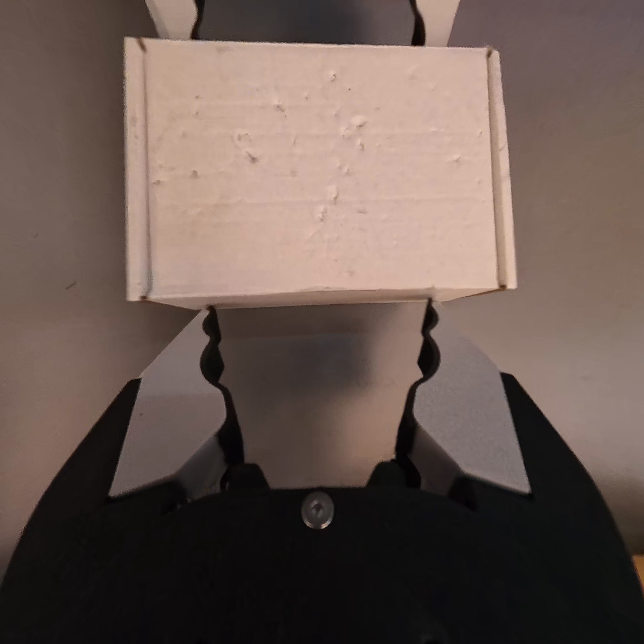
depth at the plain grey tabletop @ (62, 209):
15.4 cm.
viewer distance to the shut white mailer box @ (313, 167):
11.1 cm.
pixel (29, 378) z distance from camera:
15.1 cm.
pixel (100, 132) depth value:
15.6 cm.
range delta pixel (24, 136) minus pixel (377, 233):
4.0 cm.
